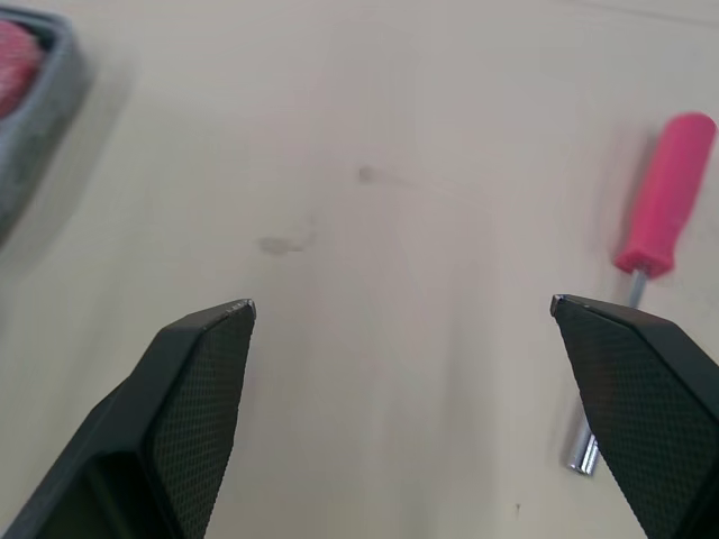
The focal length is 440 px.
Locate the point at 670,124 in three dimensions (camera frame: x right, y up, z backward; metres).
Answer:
(0.148, 0.071, -0.211)

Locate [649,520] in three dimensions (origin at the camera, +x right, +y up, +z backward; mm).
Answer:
(45, -39, -69)

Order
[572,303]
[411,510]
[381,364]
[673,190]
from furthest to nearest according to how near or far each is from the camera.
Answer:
1. [673,190]
2. [381,364]
3. [411,510]
4. [572,303]

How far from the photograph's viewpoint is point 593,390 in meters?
0.09

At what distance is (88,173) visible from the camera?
0.642ft

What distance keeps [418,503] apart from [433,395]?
0.04 m

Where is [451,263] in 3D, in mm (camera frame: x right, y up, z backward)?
(38, 3, -190)

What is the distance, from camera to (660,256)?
18.5cm

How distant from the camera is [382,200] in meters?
0.20

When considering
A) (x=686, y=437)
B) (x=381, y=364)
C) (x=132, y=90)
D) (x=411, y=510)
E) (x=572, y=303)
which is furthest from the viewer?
(x=132, y=90)

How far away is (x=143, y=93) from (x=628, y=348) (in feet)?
0.76

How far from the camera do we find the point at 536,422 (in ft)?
0.54

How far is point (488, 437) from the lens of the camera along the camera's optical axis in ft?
0.53

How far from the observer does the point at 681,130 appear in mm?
205

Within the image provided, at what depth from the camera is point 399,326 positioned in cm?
17.7

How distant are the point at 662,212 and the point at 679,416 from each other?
158 millimetres

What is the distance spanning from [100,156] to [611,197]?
0.24 meters

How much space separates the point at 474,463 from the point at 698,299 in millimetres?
122

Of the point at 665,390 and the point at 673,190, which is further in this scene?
the point at 673,190

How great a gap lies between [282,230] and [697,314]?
178 mm

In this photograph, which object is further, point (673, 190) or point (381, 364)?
point (673, 190)

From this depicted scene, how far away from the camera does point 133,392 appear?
61mm
